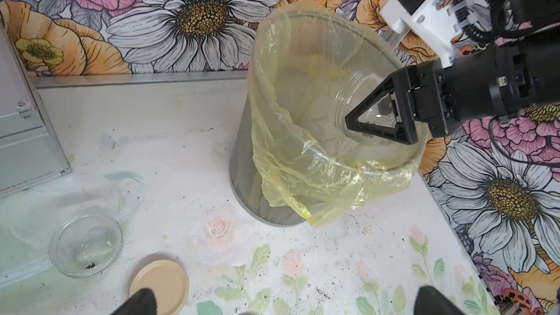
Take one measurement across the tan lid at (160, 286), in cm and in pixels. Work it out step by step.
True size ≈ 8.1 cm
Edges: (141, 268), (182, 307)
Apparent size = sqrt((182 - 141)^2 + (307 - 268)^2) = 57 px
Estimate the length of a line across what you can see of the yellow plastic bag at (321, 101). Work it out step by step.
True size ≈ 28.0 cm
Edges: (285, 7), (362, 205)
Apparent size = sqrt((362 - 285)^2 + (205 - 7)^2) = 212 px
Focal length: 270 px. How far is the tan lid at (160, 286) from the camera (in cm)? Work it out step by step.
Distance = focal length * true size / apparent size = 270 * 8.1 / 57 = 38.4 cm
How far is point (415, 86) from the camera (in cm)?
26.0
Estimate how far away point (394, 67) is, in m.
0.418
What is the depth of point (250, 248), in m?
0.480
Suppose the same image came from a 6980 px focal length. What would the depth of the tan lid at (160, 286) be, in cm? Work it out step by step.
Distance = focal length * true size / apparent size = 6980 * 8.1 / 57 = 991.9 cm
